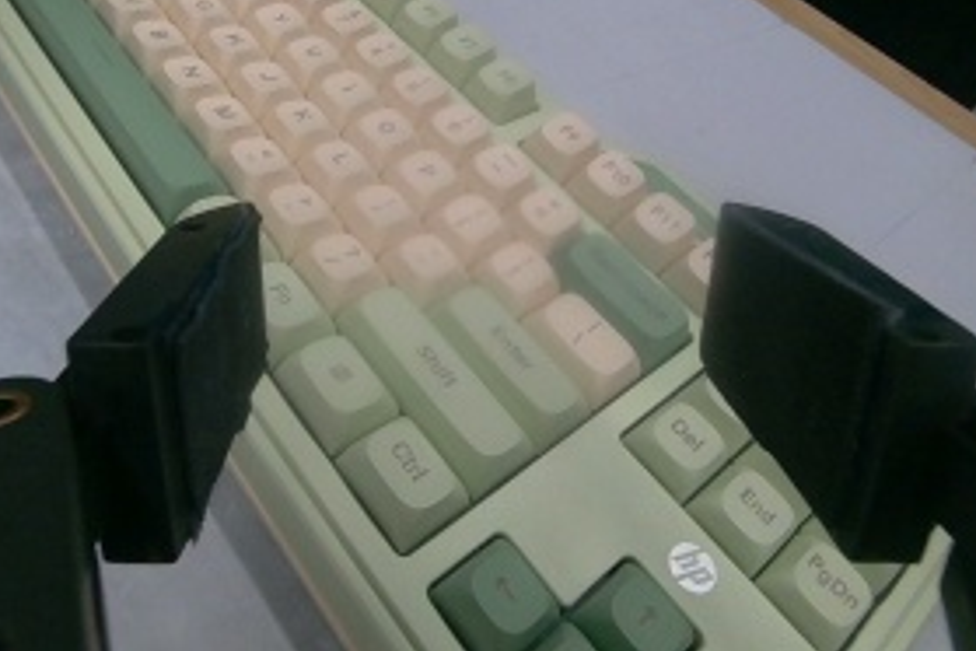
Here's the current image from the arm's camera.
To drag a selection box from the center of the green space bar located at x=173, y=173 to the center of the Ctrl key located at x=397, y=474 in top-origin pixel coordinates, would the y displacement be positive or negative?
Positive.
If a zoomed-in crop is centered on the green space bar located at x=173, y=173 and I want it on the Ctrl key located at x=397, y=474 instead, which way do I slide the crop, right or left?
Right.
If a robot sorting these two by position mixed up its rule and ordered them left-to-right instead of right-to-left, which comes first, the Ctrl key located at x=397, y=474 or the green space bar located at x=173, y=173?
The green space bar.
